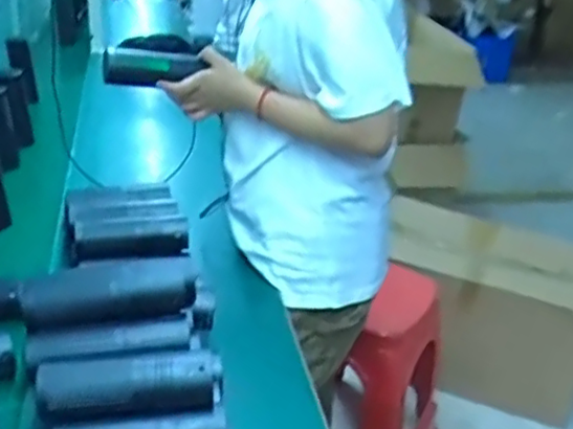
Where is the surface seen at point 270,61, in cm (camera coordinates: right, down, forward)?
(-2.3, -22.6, 101.0)

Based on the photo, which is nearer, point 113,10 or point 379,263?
point 379,263

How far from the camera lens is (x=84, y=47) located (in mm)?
2595

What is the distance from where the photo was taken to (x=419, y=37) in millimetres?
2310

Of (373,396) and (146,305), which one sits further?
(373,396)

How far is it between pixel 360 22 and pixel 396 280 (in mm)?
923

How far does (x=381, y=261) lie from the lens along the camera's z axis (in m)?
1.138

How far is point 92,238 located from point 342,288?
0.387 metres

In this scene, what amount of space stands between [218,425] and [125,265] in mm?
432

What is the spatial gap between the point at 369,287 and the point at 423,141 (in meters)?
1.861

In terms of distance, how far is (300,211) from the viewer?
1050 millimetres

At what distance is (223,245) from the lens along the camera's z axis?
1163mm

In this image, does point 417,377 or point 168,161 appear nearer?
point 417,377

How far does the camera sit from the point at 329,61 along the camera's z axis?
3.245ft

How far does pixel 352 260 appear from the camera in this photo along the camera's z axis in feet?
3.543

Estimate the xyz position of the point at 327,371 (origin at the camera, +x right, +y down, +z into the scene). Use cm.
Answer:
(7.0, 26.9, 116.8)

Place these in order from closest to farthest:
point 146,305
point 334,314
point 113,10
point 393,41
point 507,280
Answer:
point 146,305 → point 393,41 → point 334,314 → point 507,280 → point 113,10

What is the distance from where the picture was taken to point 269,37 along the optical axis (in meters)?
1.021

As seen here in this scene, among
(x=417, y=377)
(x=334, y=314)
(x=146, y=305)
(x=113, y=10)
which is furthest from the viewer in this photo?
(x=113, y=10)

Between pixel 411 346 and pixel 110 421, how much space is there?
1.265 m

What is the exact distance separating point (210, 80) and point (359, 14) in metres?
0.242

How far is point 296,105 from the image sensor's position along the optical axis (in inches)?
39.85

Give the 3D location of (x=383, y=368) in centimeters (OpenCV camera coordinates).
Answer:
(21.7, 34.4, 151.7)
